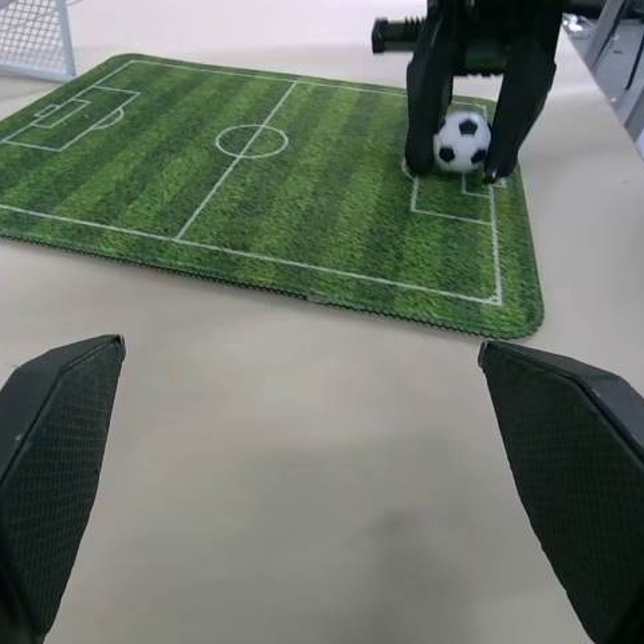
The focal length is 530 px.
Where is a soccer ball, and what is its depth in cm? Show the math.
Pixel: (463, 137)
Edges: (462, 112), (462, 172)
Span in the image = 172 - 112 = 60 px
Real span ≈ 2.4 cm
Depth = focal length · real span / span in the image = 530 · 2.4 / 60 = 21.2 cm
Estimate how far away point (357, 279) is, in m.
0.164
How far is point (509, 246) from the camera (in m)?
0.183
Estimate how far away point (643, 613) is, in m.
0.061
